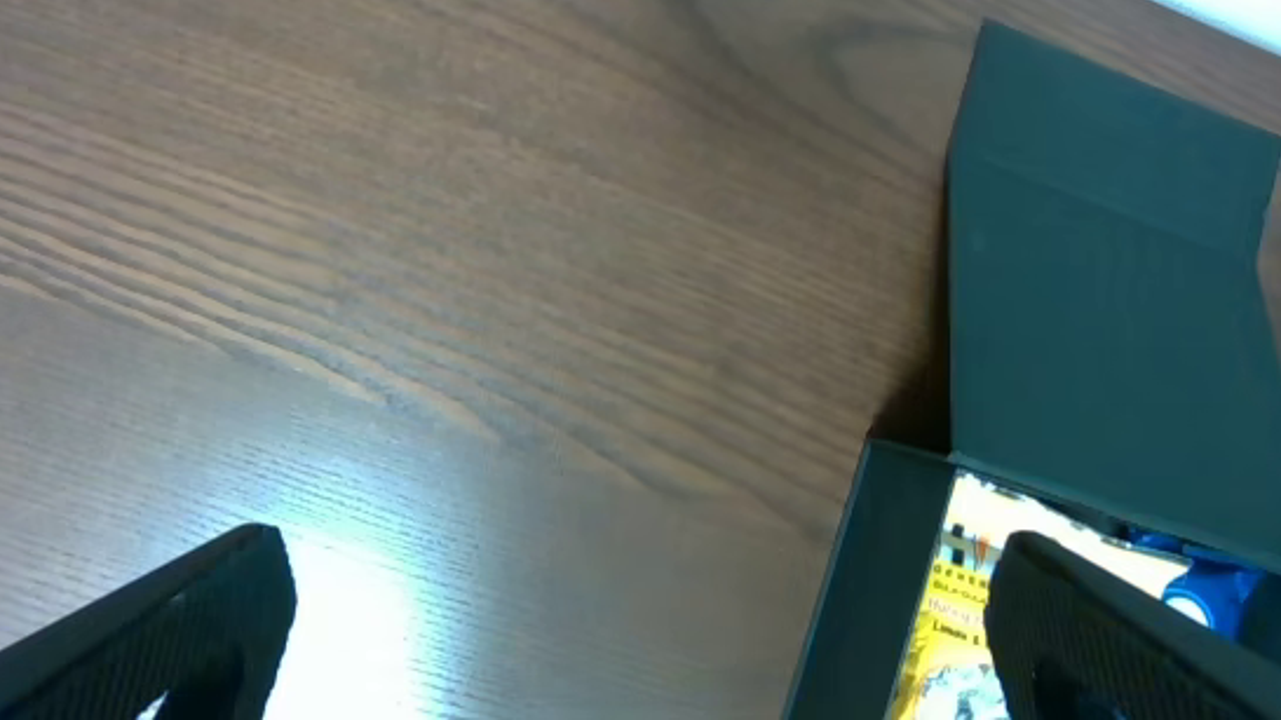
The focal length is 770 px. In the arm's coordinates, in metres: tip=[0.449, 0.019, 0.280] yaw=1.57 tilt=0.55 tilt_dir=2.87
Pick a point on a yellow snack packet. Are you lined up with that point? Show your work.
Yellow snack packet: at (949, 681)
Going straight down, the gripper lands at: (537, 407)
Offset right in the picture ≈ 0.204 m
Offset up in the picture ≈ -0.133 m
Picture right, in the arm's axes = (cos(yaw), sin(yaw)) = (cos(1.57), sin(1.57)) = (0.001, 1.000)
Picture up, in the arm's axes = (-sin(yaw), cos(yaw)) = (-1.000, 0.001)
Move = offset right × picture right + offset up × picture up = 0.204 × (0.001, 1.000) + (-0.133) × (-1.000, 0.001) = (0.133, 0.204) m
New position = tip + move = (0.449, 0.019) + (0.133, 0.204) = (0.582, 0.223) m
Length of the move = √(0.133² + 0.204²) = 0.244 m
Lined up (within 0.02 m)? 0.244 ≥ 0.02, so no
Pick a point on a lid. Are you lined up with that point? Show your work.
Lid: at (1122, 411)
Going straight down, the gripper lands at: (537, 407)
Offset right in the picture ≈ 0.275 m
Offset up in the picture ≈ 0.002 m
Picture right, in the arm's axes = (cos(yaw), sin(yaw)) = (cos(1.57), sin(1.57)) = (0.001, 1.000)
Picture up, in the arm's axes = (-sin(yaw), cos(yaw)) = (-1.000, 0.001)
Move = offset right × picture right + offset up × picture up = 0.275 × (0.001, 1.000) + 0.002 × (-1.000, 0.001) = (-0.002, 0.275) m
New position = tip + move = (0.449, 0.019) + (-0.002, 0.275) = (0.447, 0.294) m
Length of the move = √((-0.002)² + 0.275²) = 0.275 m
Lined up (within 0.02 m)? 0.275 ≥ 0.02, so no
